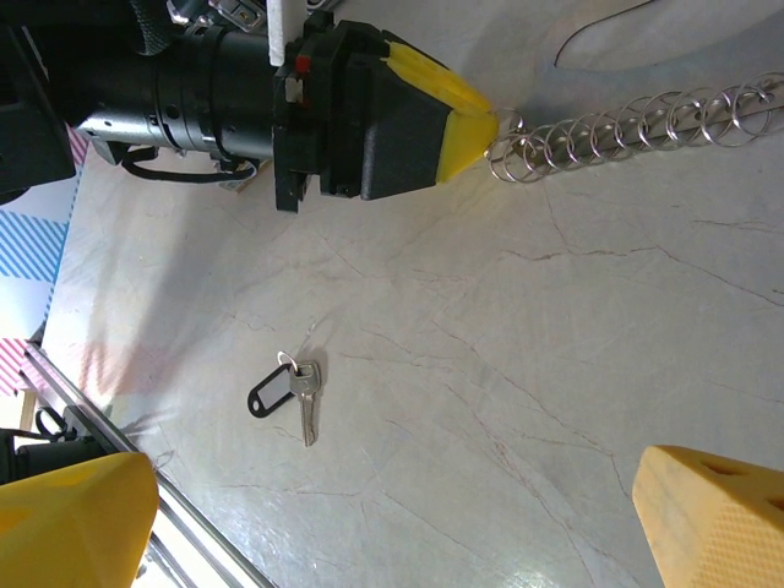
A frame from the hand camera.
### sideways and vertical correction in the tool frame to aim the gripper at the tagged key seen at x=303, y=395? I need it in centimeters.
You'd move 5.6 cm left and 12.1 cm down.

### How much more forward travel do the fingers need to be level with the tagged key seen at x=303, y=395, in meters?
The tagged key seen at x=303, y=395: 0.181 m.

